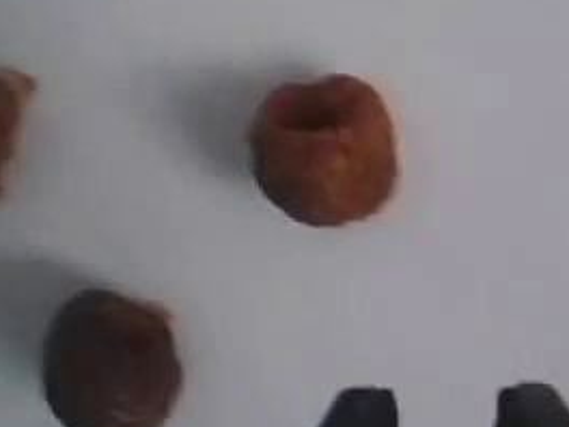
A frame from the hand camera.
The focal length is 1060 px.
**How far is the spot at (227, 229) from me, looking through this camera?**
around 20.3 cm

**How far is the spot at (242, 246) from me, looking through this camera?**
around 20.3 cm

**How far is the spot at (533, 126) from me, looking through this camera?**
around 18.3 cm

